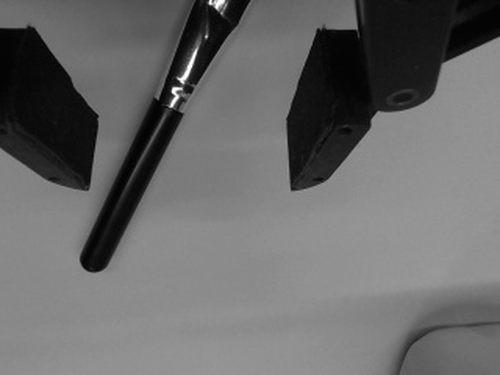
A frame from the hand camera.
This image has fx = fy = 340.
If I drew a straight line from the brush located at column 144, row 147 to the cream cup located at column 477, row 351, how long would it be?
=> 166 mm
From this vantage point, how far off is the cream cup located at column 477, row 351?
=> 157 mm
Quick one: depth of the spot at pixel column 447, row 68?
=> 134 mm
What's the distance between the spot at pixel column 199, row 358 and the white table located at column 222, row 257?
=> 58 mm
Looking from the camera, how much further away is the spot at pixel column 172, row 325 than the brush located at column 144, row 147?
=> 37 mm
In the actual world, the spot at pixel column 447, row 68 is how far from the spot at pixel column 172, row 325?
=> 156 mm
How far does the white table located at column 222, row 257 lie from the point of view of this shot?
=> 147 mm
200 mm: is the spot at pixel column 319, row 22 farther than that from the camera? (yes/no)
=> no
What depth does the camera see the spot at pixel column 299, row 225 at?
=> 147 mm
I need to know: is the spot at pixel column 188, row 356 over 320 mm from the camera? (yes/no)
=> no
